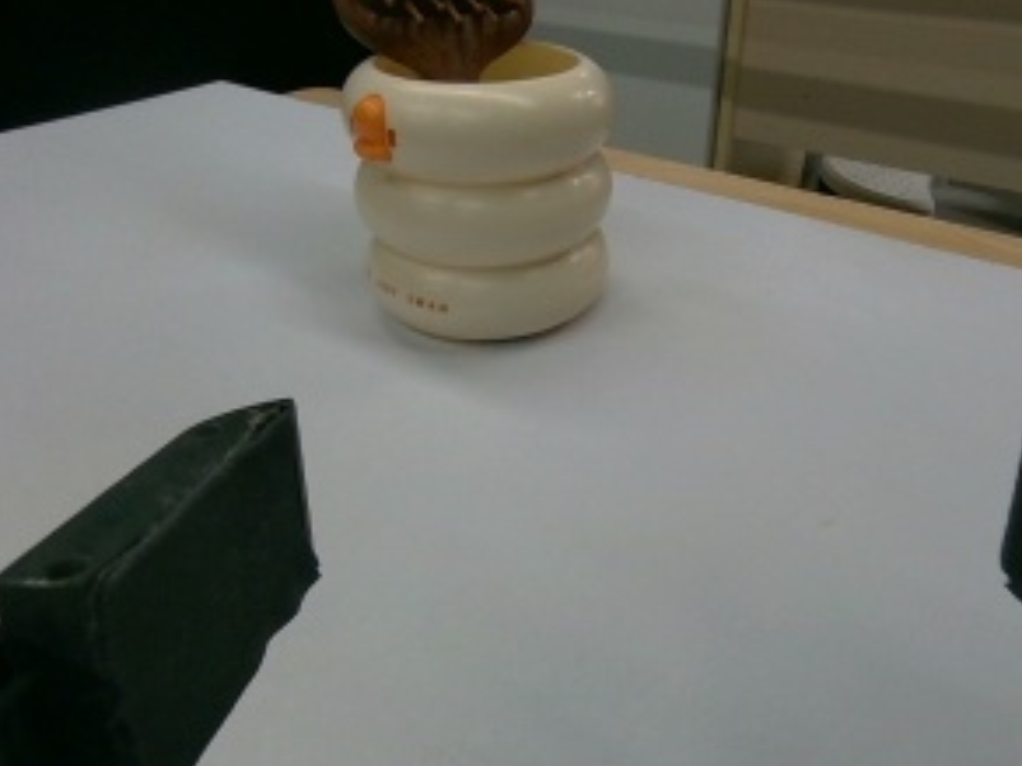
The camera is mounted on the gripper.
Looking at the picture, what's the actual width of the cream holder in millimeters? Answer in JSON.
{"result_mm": 98}
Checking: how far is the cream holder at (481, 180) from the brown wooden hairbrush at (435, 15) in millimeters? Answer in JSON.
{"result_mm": 66}
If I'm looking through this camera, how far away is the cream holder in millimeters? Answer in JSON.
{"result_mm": 267}
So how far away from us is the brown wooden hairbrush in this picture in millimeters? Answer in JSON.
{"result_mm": 277}
